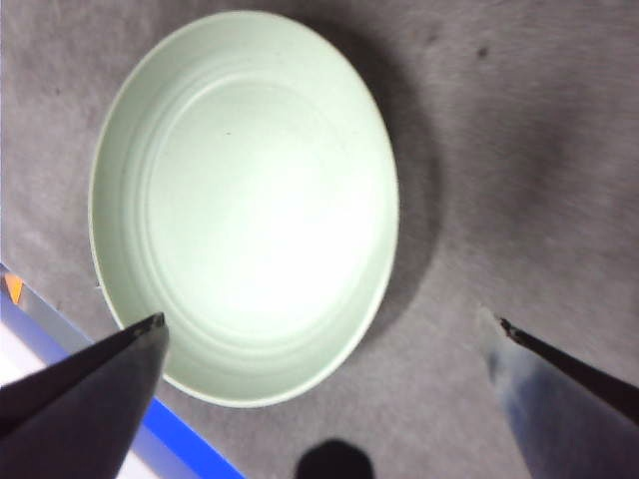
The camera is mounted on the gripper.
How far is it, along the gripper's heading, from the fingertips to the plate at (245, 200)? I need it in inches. Approximately 4.8 in
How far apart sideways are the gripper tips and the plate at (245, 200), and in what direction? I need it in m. Left: 0.045 m
